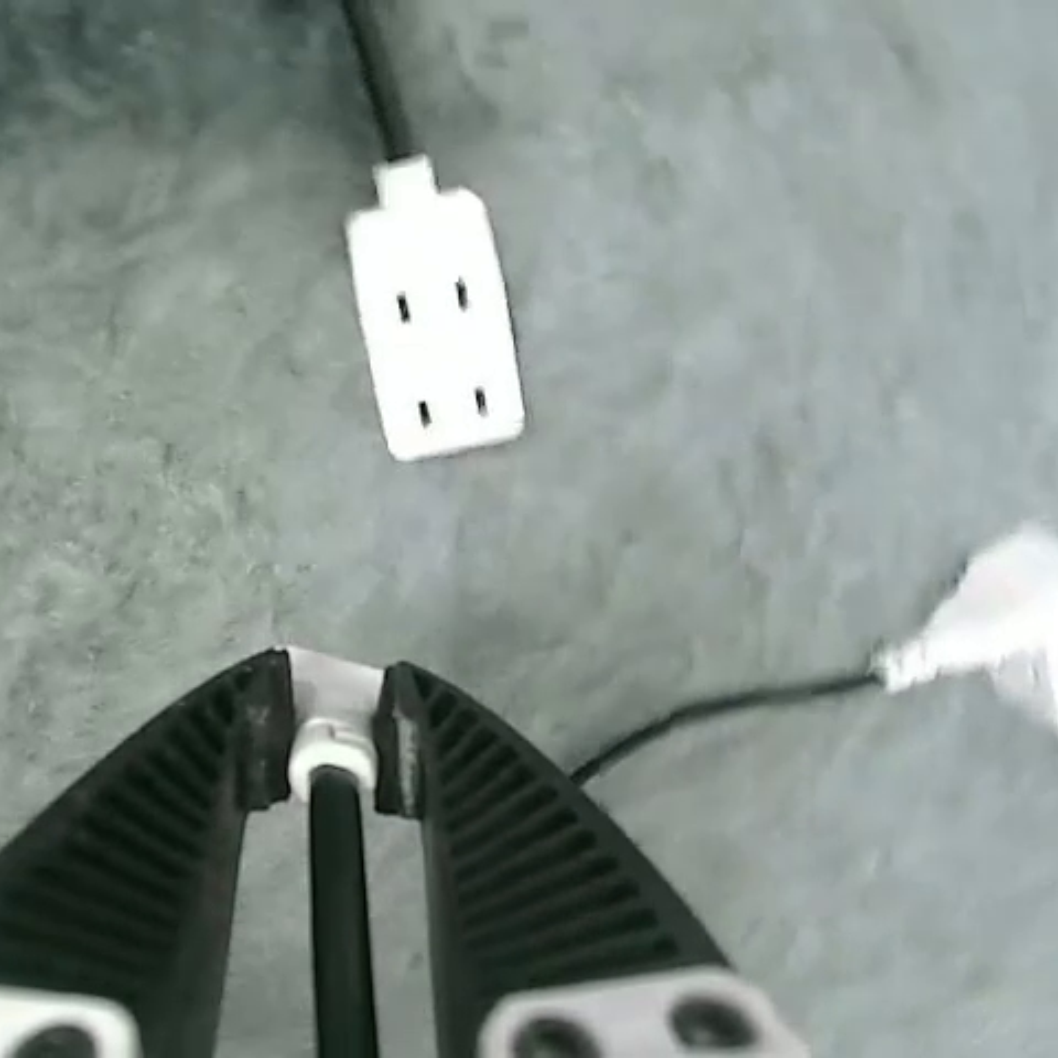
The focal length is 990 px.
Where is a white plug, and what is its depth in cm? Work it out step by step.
Location: (428, 285)
Edge pixels: (403, 159), (462, 450)
Span in the image = √((462 − 403)² + (450 − 159)²) = 297 px
True span ≈ 5.9 cm
Distance = focal length × true span ÷ span in the image = 990 × 5.9 ÷ 297 = 19.7 cm
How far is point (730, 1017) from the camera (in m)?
0.075
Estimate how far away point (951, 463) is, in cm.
25.8
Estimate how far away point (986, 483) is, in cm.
26.3
